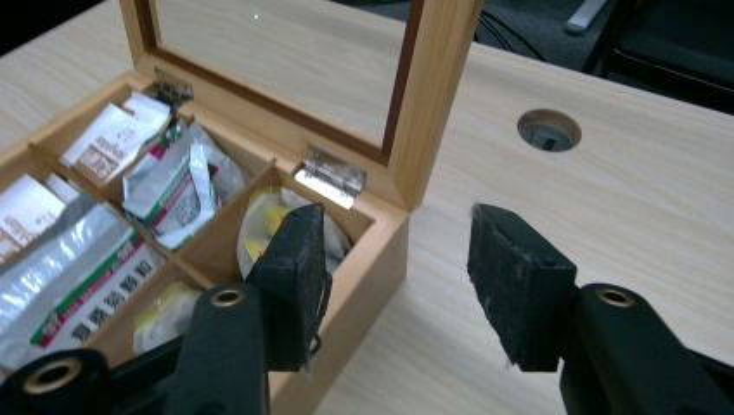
Considering only the lid and the metal hinge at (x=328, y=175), is the metal hinge in the background or the foreground? The foreground.
Cutting a taut straight cable from the camera to each object, which object, the metal hinge or the lid, gets the shorter cable? The metal hinge.
